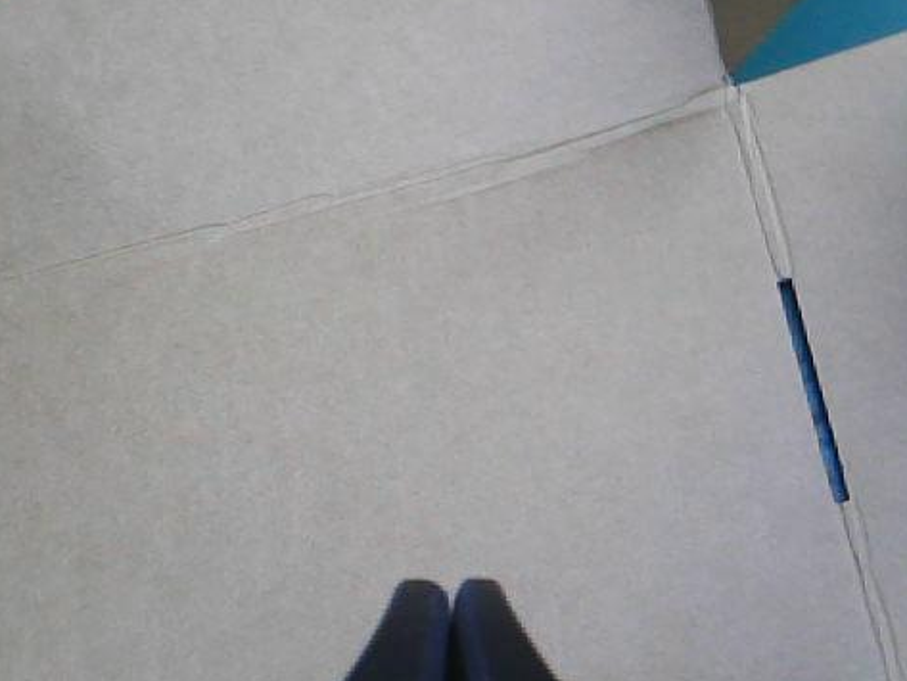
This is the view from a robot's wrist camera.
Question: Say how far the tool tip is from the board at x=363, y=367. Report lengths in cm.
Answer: 16.5 centimetres.

